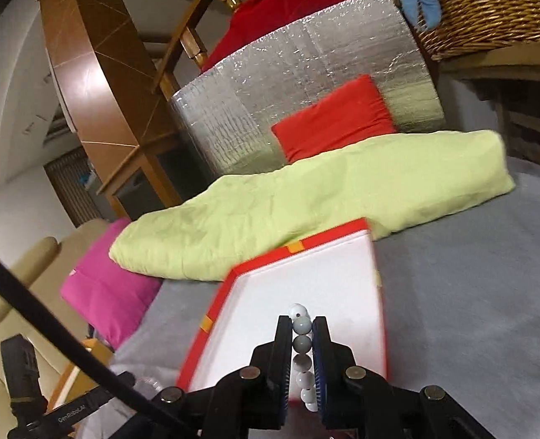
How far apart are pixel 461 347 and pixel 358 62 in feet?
2.922

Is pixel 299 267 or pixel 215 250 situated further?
pixel 215 250

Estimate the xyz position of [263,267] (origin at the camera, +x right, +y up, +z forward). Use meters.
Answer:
(-0.012, -0.086, 0.454)

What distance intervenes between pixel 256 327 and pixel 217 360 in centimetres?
7.3

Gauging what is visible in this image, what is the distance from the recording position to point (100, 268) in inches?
24.86

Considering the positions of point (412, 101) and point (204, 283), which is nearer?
point (204, 283)

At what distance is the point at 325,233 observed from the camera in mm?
396

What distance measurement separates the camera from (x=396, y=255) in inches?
12.35

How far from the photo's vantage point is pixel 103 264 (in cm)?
63.8

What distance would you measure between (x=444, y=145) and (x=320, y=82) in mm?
631

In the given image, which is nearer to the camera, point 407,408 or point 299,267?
point 407,408

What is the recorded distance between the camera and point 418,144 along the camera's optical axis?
36.7 cm

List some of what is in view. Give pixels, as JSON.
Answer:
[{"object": "white bead bracelet", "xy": [304, 352]}]

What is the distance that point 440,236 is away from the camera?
11.71 inches

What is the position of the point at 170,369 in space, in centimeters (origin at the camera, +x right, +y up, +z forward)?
(-17.2, -23.7, 34.5)

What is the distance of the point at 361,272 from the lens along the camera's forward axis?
1.017ft

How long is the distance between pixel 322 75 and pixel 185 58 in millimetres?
731

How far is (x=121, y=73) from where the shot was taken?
2.970 feet
